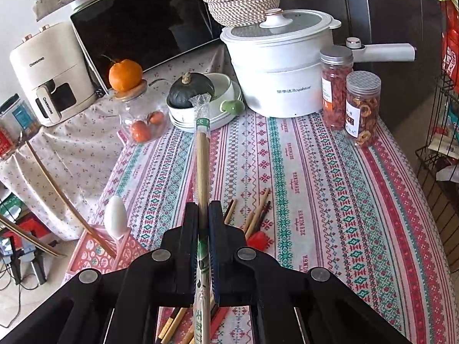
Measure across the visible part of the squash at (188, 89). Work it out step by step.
True size ≈ 10.3 cm
Opposite edges: (167, 100), (210, 79)
Size in the image = √((210 − 167)² + (100 − 79)²) = 48 px
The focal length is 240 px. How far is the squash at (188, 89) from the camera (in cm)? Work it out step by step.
Depth = focal length × true size ÷ size in the image = 240 × 10.3 ÷ 48 = 51.5 cm
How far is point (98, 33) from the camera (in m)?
0.510
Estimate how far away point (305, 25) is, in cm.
36.0
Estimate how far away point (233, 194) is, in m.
0.367
